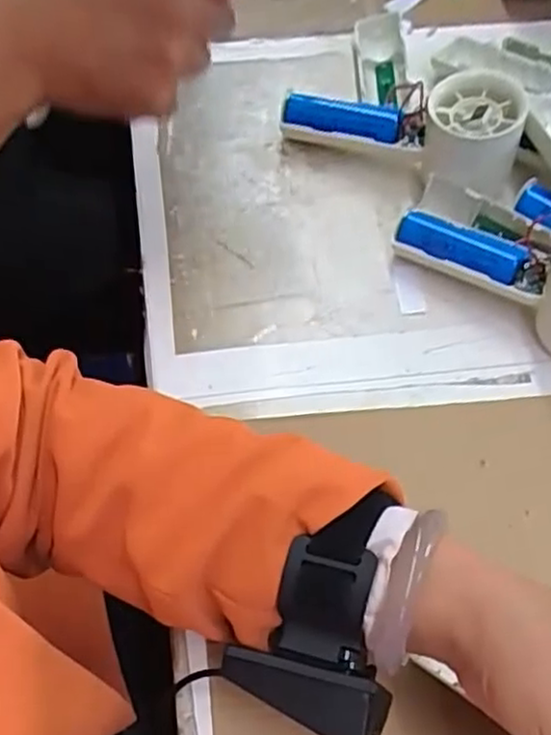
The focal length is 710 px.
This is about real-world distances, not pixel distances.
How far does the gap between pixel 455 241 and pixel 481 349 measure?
64 mm

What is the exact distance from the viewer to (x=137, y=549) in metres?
0.291

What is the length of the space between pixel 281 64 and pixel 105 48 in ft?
0.678

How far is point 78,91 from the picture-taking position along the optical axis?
1.333 feet

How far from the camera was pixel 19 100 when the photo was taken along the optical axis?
0.401 metres

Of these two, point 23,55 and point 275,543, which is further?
point 23,55

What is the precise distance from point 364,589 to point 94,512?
12.1 cm

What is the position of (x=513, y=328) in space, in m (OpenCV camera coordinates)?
(0.143, -0.018, 0.446)

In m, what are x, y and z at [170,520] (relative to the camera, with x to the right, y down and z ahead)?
(-0.043, 0.064, 0.285)

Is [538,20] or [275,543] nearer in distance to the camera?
[275,543]

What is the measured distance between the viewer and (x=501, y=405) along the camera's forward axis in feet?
1.355

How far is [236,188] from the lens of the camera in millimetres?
501

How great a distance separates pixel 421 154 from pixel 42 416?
303 mm

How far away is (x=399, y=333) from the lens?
43.9 cm

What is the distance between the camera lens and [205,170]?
512 millimetres

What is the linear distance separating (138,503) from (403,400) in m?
0.182

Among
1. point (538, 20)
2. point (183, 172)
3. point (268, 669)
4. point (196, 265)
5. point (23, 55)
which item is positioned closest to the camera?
point (268, 669)

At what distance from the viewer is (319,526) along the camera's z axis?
274 mm

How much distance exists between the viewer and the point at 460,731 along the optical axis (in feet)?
0.984

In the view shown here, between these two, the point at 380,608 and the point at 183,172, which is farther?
the point at 183,172

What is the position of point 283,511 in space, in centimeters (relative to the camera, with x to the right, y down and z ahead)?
(0.3, 5.8, 27.5)

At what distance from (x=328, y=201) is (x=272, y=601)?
0.299 metres

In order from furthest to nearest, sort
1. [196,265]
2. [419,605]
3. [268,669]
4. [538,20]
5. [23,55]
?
[538,20] > [196,265] > [23,55] > [268,669] > [419,605]
